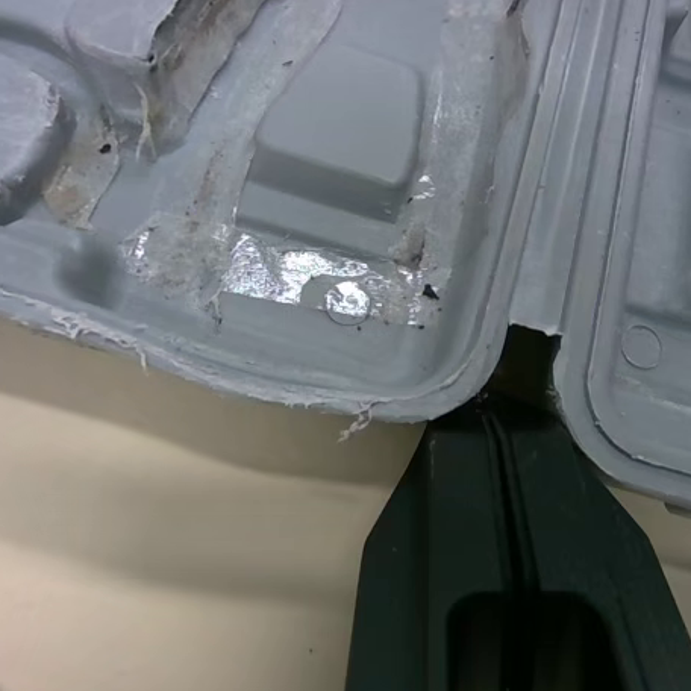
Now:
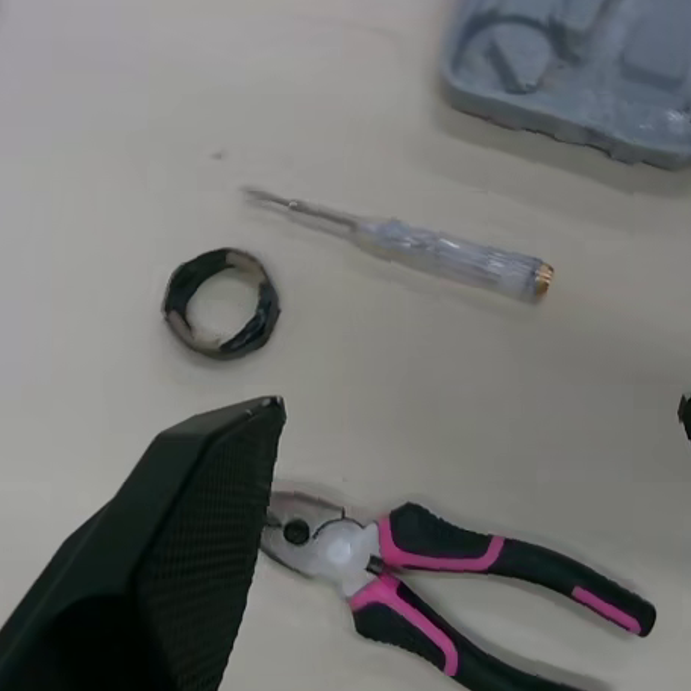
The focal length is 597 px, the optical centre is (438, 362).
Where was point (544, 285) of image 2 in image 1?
out of view
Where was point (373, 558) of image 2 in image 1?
out of view
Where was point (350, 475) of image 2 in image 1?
out of view
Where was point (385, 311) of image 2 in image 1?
out of view
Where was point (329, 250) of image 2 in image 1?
out of view
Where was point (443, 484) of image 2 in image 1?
out of view
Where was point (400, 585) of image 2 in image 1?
out of view
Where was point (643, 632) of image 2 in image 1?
out of view
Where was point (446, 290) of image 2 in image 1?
out of view
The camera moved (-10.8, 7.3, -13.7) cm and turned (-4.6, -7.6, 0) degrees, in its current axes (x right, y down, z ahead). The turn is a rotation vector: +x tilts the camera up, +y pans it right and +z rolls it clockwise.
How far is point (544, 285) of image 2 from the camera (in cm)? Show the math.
In image 1: out of view, so can't triangulate
Depth ≈ 23.4 cm
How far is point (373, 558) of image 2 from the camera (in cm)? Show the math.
In image 1: out of view, so can't triangulate
Depth ≈ 21.0 cm
